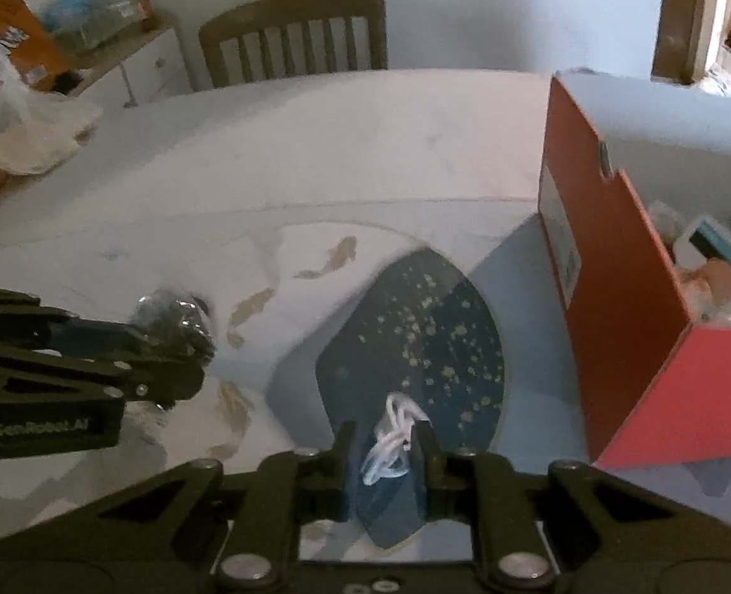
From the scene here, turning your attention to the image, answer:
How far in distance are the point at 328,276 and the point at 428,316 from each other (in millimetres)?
69

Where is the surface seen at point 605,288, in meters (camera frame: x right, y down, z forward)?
(0.104, -0.004, 0.185)

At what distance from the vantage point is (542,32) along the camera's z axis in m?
0.957

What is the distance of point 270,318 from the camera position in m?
0.272

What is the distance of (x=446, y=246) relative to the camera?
297 mm

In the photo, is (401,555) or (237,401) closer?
(401,555)

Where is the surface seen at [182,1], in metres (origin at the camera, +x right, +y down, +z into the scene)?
(-0.472, -0.750, 0.952)

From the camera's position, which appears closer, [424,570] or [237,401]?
[424,570]

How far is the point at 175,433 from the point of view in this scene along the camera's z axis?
0.737ft

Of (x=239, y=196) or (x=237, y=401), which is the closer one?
(x=237, y=401)

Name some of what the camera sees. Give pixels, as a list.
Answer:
- coiled white USB cable [392,438]

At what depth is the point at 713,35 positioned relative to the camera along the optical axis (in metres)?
1.763

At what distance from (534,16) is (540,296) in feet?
3.269

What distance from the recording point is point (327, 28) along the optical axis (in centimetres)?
96.7

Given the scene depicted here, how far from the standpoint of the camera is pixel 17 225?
0.413m

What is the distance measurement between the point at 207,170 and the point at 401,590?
0.411 meters

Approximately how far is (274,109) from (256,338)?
311 millimetres

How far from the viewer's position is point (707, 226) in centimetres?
20.7
